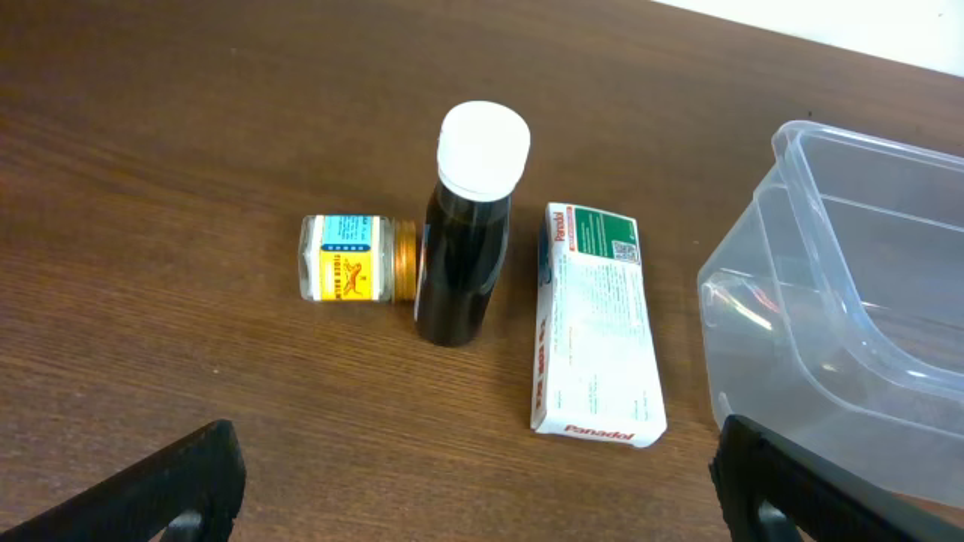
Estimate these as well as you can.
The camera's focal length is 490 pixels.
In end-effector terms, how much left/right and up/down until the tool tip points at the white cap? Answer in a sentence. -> Move 0.1 centimetres to the right and 4.0 centimetres up.
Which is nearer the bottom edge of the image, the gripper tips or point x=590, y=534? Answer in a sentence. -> Point x=590, y=534 is closer to the bottom edge than the gripper tips.
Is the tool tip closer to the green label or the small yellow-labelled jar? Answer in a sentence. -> It would be the small yellow-labelled jar.
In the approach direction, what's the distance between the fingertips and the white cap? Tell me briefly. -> Estimated 9.2 centimetres.
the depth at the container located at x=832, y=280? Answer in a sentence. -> I'd say 17.1 centimetres.
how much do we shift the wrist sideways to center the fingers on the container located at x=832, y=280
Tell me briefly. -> 12.4 centimetres to the right.
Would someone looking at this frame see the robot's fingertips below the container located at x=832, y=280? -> Yes.
